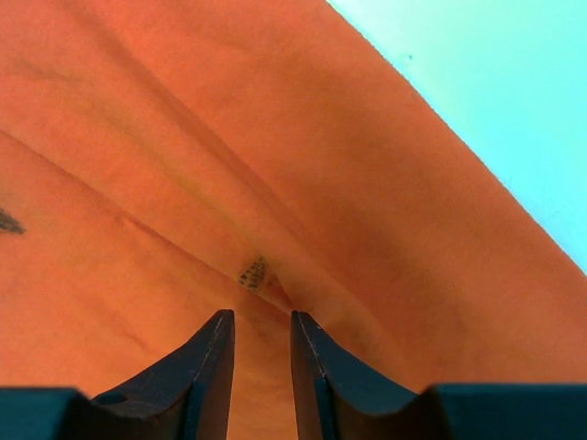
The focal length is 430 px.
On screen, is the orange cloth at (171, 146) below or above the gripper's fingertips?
above
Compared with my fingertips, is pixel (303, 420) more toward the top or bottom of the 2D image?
bottom
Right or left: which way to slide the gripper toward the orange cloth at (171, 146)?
left
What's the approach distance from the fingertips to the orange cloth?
approx. 1.6in
